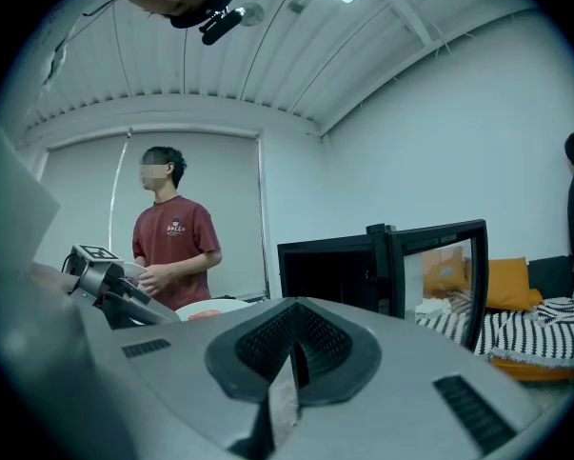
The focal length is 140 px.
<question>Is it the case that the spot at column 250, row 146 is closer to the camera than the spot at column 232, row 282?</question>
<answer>no</answer>
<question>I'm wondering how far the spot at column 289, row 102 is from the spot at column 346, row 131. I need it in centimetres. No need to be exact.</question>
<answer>92</answer>
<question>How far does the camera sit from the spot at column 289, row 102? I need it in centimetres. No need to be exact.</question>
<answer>167</answer>
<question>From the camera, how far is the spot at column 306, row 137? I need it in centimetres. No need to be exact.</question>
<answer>202</answer>
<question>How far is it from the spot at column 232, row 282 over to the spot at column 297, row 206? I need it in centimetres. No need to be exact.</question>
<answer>117</answer>
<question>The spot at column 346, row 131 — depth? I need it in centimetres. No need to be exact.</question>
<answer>170</answer>
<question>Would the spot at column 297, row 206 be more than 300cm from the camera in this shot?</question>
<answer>no</answer>
